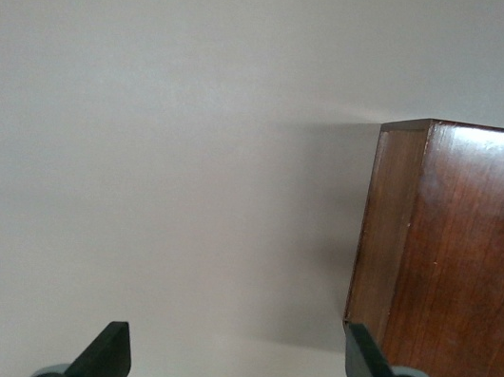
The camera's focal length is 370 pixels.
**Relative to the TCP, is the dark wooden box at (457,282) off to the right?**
yep

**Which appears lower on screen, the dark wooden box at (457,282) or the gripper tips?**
In the photo, the gripper tips appear lower than the dark wooden box at (457,282).

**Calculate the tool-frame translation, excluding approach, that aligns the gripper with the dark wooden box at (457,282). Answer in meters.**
Move the gripper 0.226 m to the right and 0.045 m down.

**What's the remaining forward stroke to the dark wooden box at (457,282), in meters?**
About 0.235 m along the axis.

